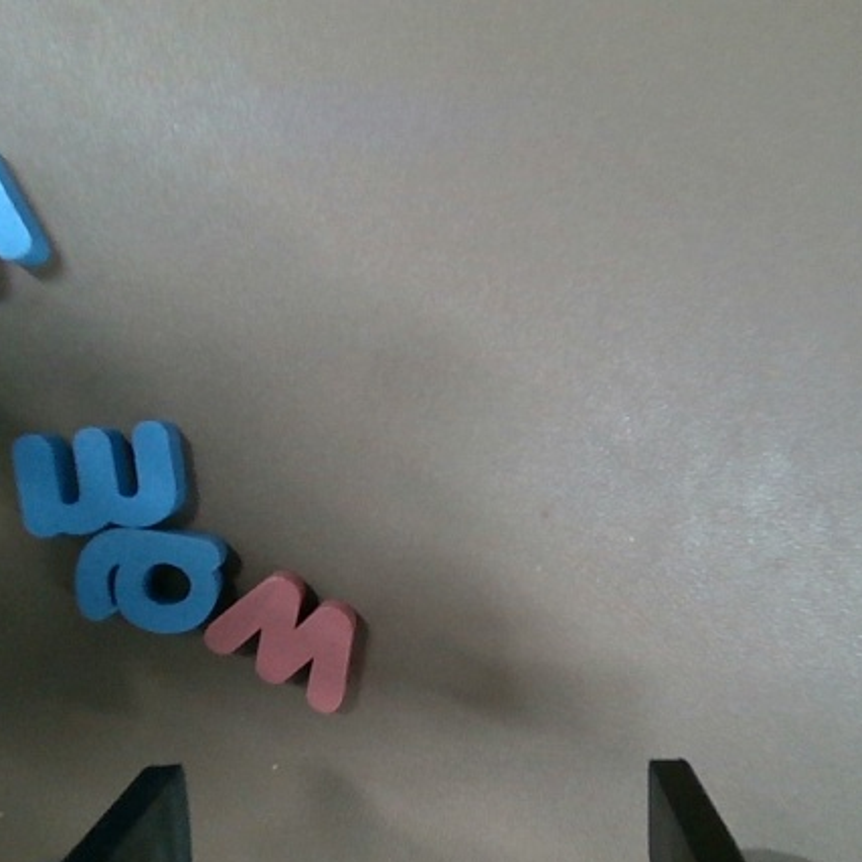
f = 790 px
Report the distance the red letter @ (320, 642) lies ahead of the fingertips along the gripper's heading. (in metres) A rough figure will do. Digits only.
0.02
Left or right: where is the red letter @ (320, 642) relative to the jaws?
left
